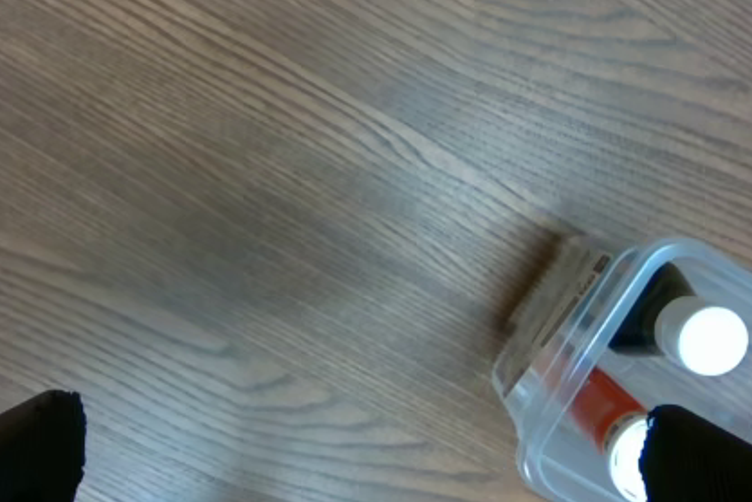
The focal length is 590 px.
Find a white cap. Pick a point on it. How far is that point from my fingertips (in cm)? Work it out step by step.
Where the fingertips would meet: pixel (356, 426), depth ≈ 9.5 cm
White cap: pixel (702, 331), depth ≈ 23.8 cm
Forward = object depth - fingertip depth = 23.8 - 9.5 = 14.3 cm
Right of the fingertips ≈ 14.0 cm
Down from the fingertips ≈ 1.2 cm
Straight-line distance = √(forward² + right² + down²) = √(14.3² + 14.0² + 1.2²) = 20.0 cm
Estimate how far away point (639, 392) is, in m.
0.36
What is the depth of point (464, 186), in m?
0.34
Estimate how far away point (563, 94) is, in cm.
33.9
